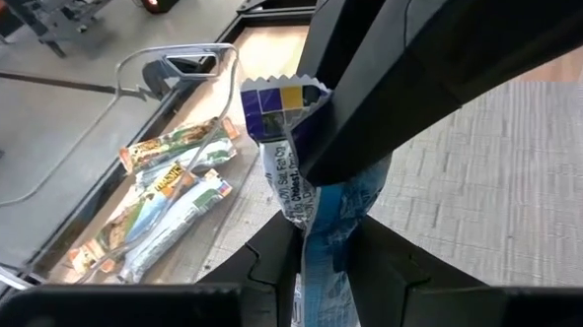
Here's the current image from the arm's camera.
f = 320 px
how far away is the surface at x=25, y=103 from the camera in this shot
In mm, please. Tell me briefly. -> The camera is separated from the surface at x=25, y=103 by 2818 millimeters.
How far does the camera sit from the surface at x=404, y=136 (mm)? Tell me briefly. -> The surface at x=404, y=136 appears at a camera distance of 67 millimeters.
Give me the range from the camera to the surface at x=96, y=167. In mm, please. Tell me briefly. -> In camera coordinates, the surface at x=96, y=167 has a depth of 421 millimeters.
